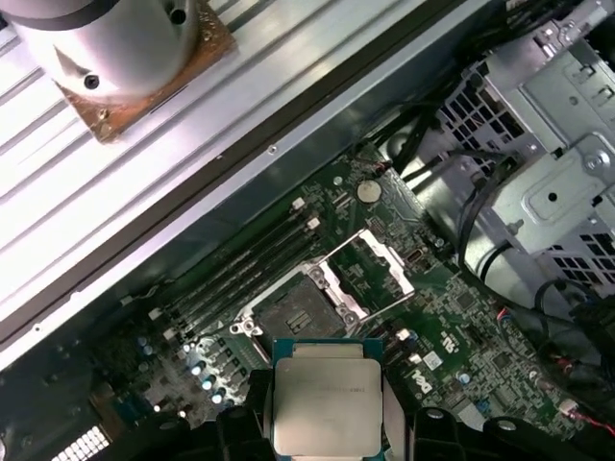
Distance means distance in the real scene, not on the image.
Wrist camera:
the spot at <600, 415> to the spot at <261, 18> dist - 454 millimeters
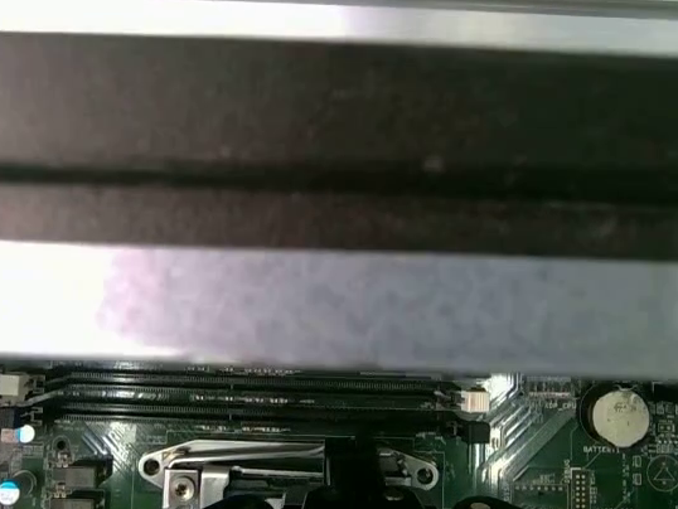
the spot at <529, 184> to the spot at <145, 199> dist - 22 millimeters
